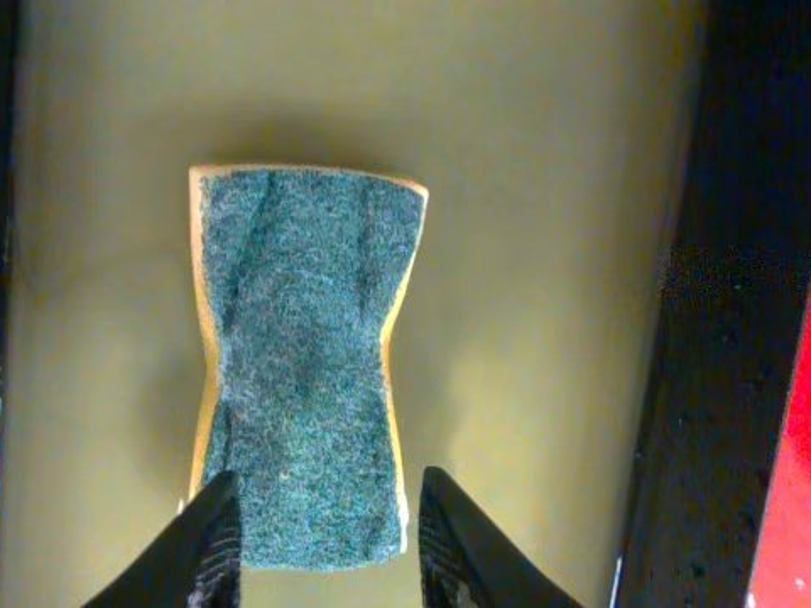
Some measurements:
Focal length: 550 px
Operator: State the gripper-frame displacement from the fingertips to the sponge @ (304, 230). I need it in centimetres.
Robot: left 0.5 centimeters, then up 3.4 centimeters, then forward 4.3 centimeters
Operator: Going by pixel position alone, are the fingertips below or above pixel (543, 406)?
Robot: below
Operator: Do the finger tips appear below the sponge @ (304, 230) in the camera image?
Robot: yes
